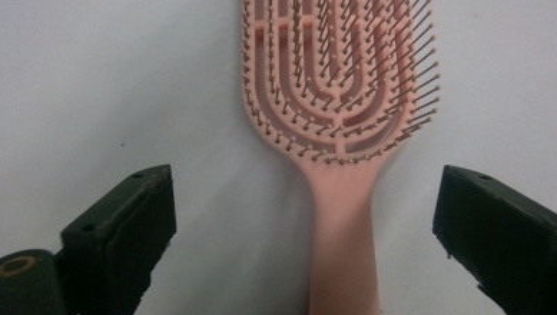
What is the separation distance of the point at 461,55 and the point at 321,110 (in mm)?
74

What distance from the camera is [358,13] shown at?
0.125 m

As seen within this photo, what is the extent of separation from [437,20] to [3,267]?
0.548 ft

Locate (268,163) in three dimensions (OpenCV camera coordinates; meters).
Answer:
(-0.004, 0.003, 0.129)

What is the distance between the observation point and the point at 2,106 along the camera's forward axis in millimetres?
130

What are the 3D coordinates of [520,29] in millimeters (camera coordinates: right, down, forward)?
(108, -57, 138)

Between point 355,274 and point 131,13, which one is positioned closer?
point 355,274

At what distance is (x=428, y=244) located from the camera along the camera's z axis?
0.127m

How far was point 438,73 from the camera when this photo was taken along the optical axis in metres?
0.135

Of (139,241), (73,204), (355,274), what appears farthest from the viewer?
(73,204)

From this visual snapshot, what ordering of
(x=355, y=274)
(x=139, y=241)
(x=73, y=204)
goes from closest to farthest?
(x=139, y=241), (x=355, y=274), (x=73, y=204)

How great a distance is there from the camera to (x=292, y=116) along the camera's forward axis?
115 millimetres

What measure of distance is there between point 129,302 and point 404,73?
0.396 ft

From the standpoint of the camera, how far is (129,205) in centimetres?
6.9

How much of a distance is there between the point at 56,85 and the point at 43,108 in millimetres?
11

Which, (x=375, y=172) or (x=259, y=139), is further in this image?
(x=259, y=139)

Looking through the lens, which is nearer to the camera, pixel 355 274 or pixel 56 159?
pixel 355 274

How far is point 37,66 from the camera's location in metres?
0.132

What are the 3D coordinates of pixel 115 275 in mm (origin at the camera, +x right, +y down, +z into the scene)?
(-33, 24, 61)

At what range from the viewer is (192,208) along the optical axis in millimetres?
127

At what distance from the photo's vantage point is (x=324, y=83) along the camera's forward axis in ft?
0.388

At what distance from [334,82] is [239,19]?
0.173 ft

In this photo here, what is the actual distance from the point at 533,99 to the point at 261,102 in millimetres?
119
